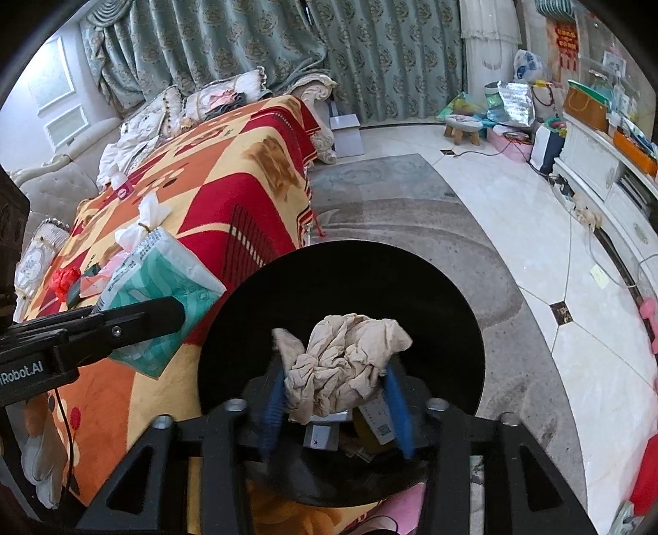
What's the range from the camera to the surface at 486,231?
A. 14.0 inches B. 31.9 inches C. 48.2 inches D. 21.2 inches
B.
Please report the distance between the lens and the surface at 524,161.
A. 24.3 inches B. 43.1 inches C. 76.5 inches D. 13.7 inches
B.
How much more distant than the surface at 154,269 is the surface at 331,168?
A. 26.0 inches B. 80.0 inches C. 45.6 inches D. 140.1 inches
C.
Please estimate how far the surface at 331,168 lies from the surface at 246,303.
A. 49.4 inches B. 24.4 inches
A.
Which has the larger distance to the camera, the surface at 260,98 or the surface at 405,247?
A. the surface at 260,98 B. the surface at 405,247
A.
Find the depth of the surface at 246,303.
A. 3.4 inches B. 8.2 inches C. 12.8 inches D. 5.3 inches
B.
